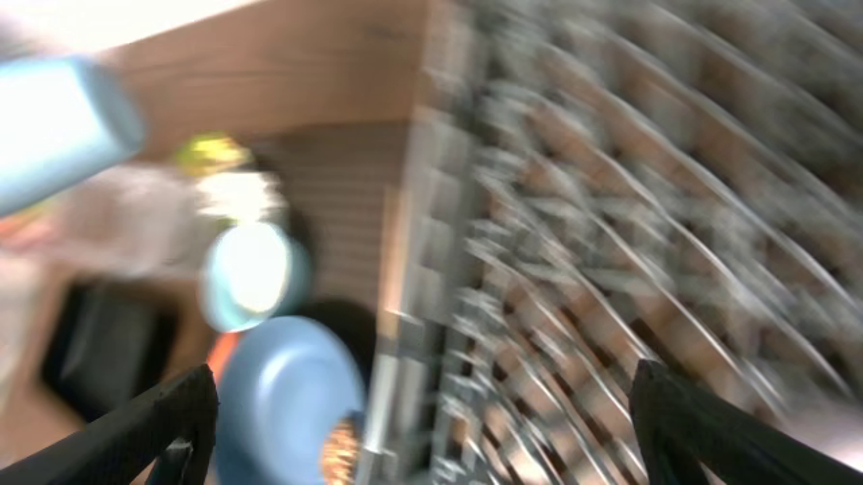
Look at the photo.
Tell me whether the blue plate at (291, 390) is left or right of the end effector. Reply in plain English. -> Left for the blue plate at (291, 390).
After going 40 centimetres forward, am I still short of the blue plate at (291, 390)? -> No.
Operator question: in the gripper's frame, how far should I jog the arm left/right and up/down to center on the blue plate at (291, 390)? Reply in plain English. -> Move the gripper 14.7 centimetres to the left and 27.0 centimetres down.
